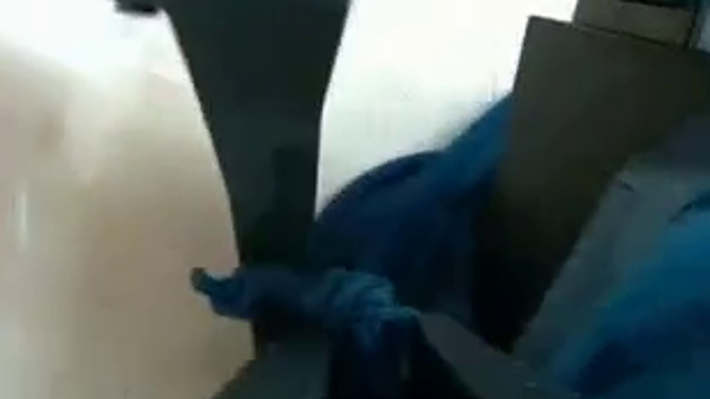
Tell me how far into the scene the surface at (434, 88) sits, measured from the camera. 19.1 cm
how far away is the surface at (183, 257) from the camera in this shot 14.2 cm
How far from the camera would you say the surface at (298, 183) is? 10.7 cm
